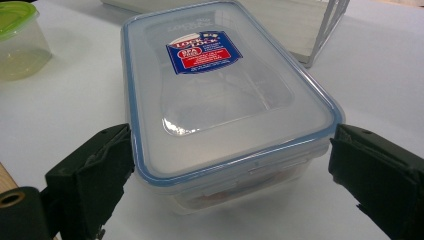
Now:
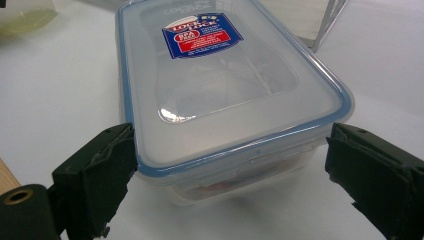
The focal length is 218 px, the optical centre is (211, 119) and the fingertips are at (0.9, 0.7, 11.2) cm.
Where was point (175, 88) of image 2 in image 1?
[179, 102]
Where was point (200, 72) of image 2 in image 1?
[202, 87]
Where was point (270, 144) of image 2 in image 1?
[267, 156]
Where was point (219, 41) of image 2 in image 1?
[220, 58]
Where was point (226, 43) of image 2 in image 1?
[227, 60]
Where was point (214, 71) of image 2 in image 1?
[215, 86]
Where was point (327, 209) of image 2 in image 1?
[320, 218]
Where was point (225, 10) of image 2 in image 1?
[224, 26]
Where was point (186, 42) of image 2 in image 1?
[189, 58]
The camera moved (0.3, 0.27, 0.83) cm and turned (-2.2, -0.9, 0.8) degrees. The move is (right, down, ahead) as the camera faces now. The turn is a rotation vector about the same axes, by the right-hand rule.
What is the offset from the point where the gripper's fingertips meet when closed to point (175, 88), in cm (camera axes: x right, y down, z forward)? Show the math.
Same point in image 1: (179, 102)
Lens distortion: small
Without the rotation = (179, 102) rotated by (2.2, 0.9, -0.8) degrees = (182, 94)
Shift in x = 182 − 175 = 7 px, too small to triangulate
Depth ≈ 12.9 cm
Right of the camera = (x − centre x) × depth ÷ focal length = (175 − 211) × 12.9 ÷ 218 = -2.1 cm
Down from the camera = (y − centre y) × depth ÷ focal length = (88 − 119) × 12.9 ÷ 218 = -1.8 cm
From the fingertips = (right, down, depth) − fingertips = (-2.1, -1.8, 12.9) − (0.9, 0.7, 11.2) = (-3.0, -2.5, 1.7) cm
Would the fingertips close on that exact spot? no
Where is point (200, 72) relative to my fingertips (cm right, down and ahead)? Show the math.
Same point in image 1: (202, 87)
Lens distortion: small
Without the rotation = (202, 87) rotated by (2.2, 0.9, -0.8) degrees = (205, 79)
Shift in y = 79 − 72 = 7 px, too small to triangulate
Depth ≈ 13.5 cm
Right of the camera = (x − centre x) × depth ÷ focal length = (200 − 211) × 13.5 ÷ 218 = -0.7 cm
Down from the camera = (y − centre y) × depth ÷ focal length = (72 − 119) × 13.5 ÷ 218 = -2.9 cm
From the fingertips = (right, down, depth) − fingertips = (-0.7, -2.9, 13.5) − (0.9, 0.7, 11.2) = (-1.6, -3.6, 2.3) cm
Would the fingertips close on that exact spot? no
